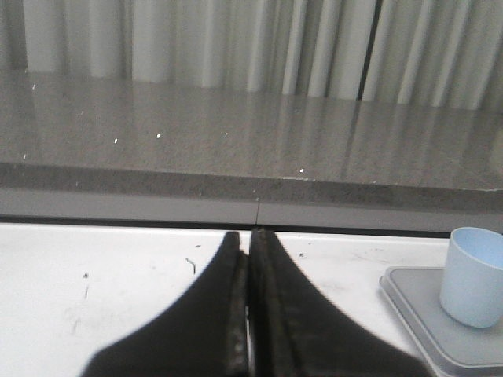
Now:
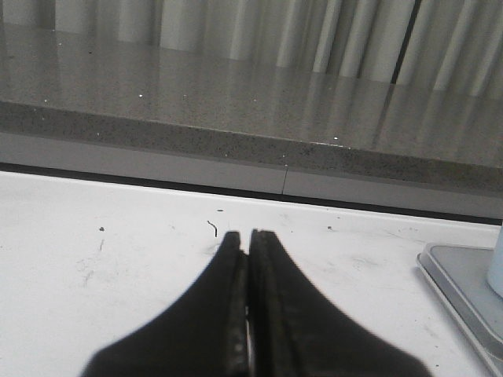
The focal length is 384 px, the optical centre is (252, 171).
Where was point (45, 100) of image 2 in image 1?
[25, 156]
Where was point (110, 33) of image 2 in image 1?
[83, 69]
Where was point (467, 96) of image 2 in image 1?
[429, 108]
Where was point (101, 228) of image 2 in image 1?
[85, 275]
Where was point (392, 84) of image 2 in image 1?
[358, 101]
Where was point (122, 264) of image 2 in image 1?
[107, 312]
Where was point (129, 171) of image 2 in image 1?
[109, 216]
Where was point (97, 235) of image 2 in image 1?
[81, 282]
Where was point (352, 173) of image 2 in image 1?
[319, 201]
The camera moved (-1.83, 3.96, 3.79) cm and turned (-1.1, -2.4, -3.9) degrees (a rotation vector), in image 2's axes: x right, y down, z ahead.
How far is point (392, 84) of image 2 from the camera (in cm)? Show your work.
Same point in image 1: (358, 101)
Lens distortion: small
With the camera's turn undone = (358, 101) rotated by (1.1, 2.4, 3.9) degrees = (381, 100)
Parallax in y = 100 - 84 = 16 px
Pixels from centre = 100 - 171 = -71 px
Depth = (focal length · move down - pixels from centre · move ahead) / parallax = (384 · 3.96 - (-71) · 3.79) / 16 = (1520.64 - (-269.09)) / 16 = 1789.73 / 16 = 111.9 cm
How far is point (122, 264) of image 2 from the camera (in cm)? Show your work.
Same point in image 1: (107, 312)
Lens distortion: small
With the camera's turn undone = (107, 312) rotated by (1.1, 2.4, 3.9) degrees = (117, 292)
Parallax in y = 292 - 264 = 28 px
Pixels from centre = 292 - 171 = 121 px
Depth = (focal length · move down - pixels from centre · move ahead) / parallax = (384 · 3.96 - 121 · 3.79) / 28 = (1520.64 - 458.59) / 28 = 1062.05 / 28 = 37.9 cm
